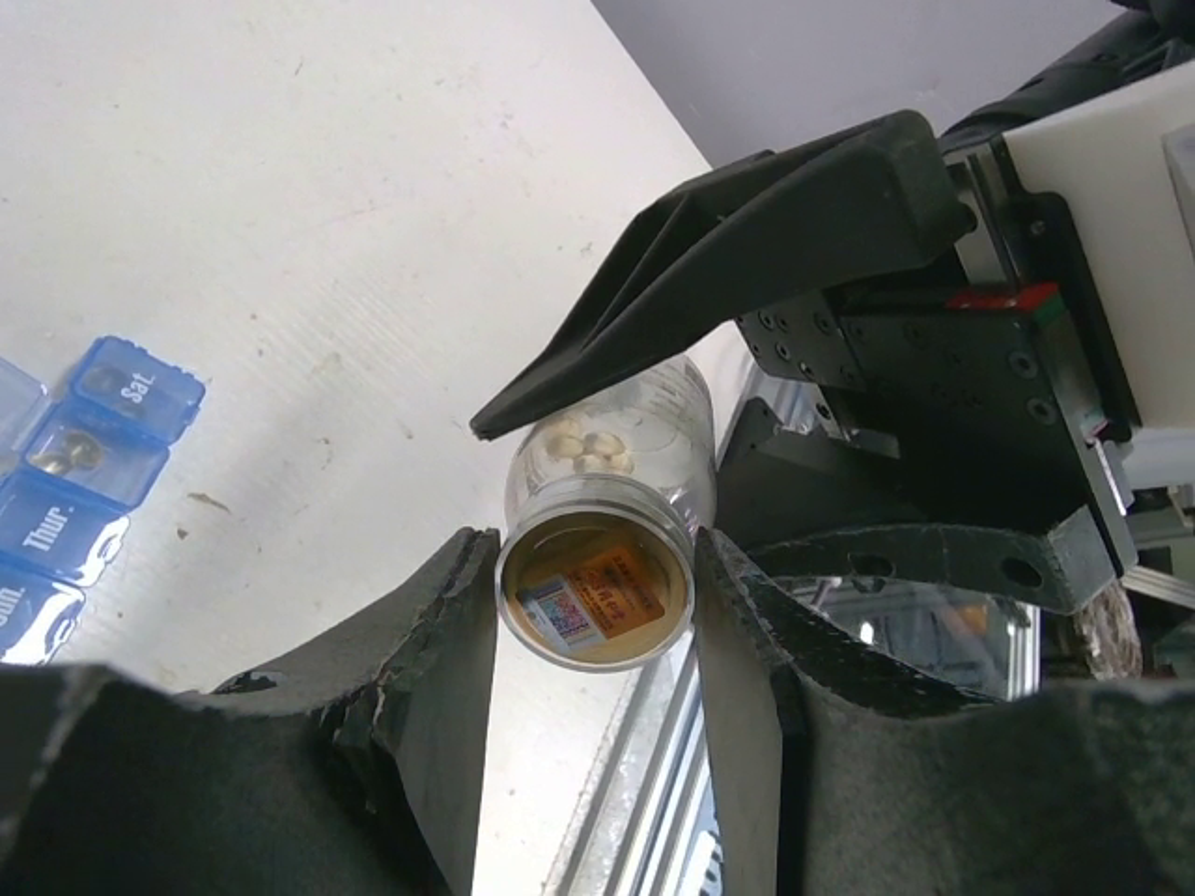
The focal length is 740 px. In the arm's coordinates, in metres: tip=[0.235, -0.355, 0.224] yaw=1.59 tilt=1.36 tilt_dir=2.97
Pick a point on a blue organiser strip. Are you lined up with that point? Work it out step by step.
Blue organiser strip: pixel (88, 465)
Going straight down, the gripper lands at: (258, 651)
Gap right in the picture ≈ -0.075 m
Gap up in the picture ≈ 0.051 m
Picture right, in the arm's axes = (cos(yaw), sin(yaw)) = (cos(1.59), sin(1.59)) = (-0.019, 1.000)
Picture up, in the arm's axes = (-sin(yaw), cos(yaw)) = (-1.000, -0.019)
Move = gap right × picture right + gap up × picture up = -0.075 × (-0.019, 1.000) + 0.051 × (-1.000, -0.019) = (-0.050, -0.076) m
Goal = tip + move = (0.235, -0.355) + (-0.050, -0.076) = (0.185, -0.431) m
Distance to move = √((-0.050)² + (-0.076)²) = 0.091 m
Lined up (within 0.02 m)? 0.091 ≥ 0.02, so no
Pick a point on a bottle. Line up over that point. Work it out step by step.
Bottle: pixel (611, 493)
Going straight down, the gripper lands at: (258, 651)
Gap right in the picture ≈ -0.007 m (measured parallel to the ground, though from here the point appears right of the landing spot)
Gap up in the picture ≈ 0.006 m
Picture right, in the arm's axes = (cos(yaw), sin(yaw)) = (cos(1.59), sin(1.59)) = (-0.019, 1.000)
Picture up, in the arm's axes = (-sin(yaw), cos(yaw)) = (-1.000, -0.019)
Move = gap right × picture right + gap up × picture up = -0.007 × (-0.019, 1.000) + 0.006 × (-1.000, -0.019) = (-0.006, -0.007) m
Goal = tip + move = (0.235, -0.355) + (-0.006, -0.007) = (0.229, -0.362) m
Distance to move = √((-0.006)² + (-0.007)²) = 0.009 m
Already lined up (within 0.02 m)? 0.009 < 0.02, so yes
